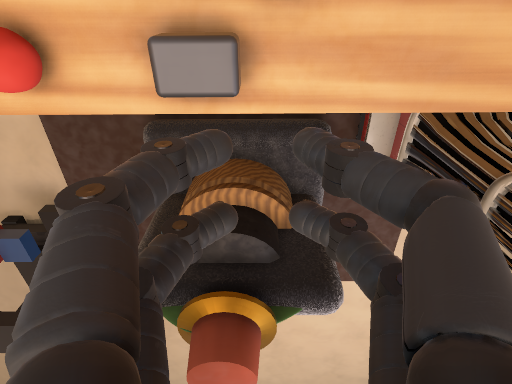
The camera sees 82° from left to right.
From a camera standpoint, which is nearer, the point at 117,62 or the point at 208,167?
the point at 208,167

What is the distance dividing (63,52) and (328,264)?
795 mm

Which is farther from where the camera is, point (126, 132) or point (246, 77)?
point (126, 132)

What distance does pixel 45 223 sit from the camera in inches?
51.75

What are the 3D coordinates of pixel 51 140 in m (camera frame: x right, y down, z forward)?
(-0.832, -0.210, 1.207)

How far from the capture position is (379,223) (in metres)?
1.420

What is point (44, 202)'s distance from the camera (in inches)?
54.64

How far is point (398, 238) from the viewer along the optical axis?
147.2cm

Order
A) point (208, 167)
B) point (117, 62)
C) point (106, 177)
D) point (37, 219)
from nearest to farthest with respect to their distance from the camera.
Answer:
1. point (106, 177)
2. point (208, 167)
3. point (117, 62)
4. point (37, 219)

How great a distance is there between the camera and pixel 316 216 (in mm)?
132

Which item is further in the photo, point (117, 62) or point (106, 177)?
point (117, 62)

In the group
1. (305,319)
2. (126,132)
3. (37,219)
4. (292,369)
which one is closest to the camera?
(126,132)

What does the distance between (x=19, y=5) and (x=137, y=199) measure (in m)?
0.366

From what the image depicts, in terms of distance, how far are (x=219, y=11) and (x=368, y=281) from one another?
1.023ft

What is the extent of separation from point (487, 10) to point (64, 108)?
0.489 m

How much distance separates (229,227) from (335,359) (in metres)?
2.347

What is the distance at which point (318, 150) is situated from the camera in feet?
0.359

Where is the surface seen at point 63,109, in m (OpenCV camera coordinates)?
(-0.239, -0.102, 0.368)

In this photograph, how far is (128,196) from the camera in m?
0.084

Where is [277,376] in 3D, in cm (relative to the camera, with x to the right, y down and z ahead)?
(16.2, 138.6, 222.8)

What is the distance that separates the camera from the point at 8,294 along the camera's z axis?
1748 millimetres

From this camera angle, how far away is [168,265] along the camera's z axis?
0.110m
